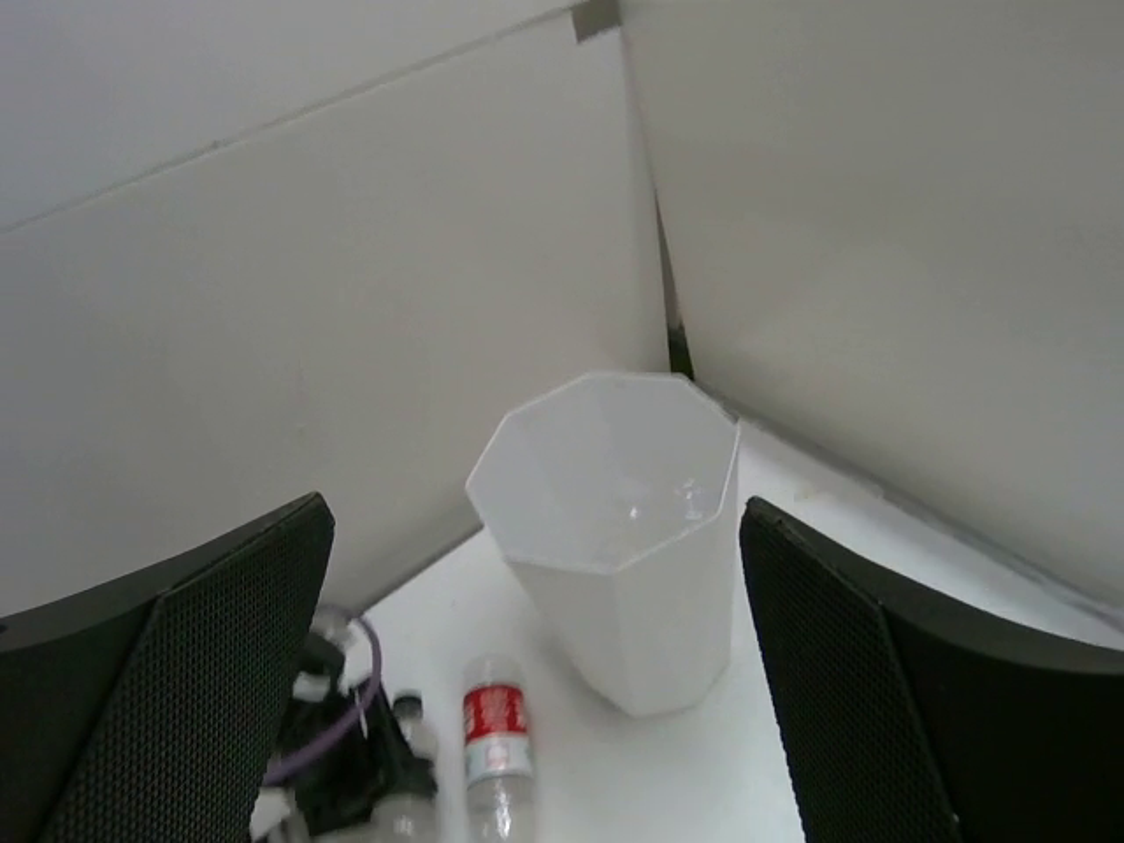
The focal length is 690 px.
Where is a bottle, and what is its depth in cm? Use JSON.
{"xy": [497, 736], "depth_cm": 63.7}
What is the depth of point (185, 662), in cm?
9.3
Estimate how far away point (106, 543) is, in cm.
68.1
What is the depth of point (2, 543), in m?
0.624
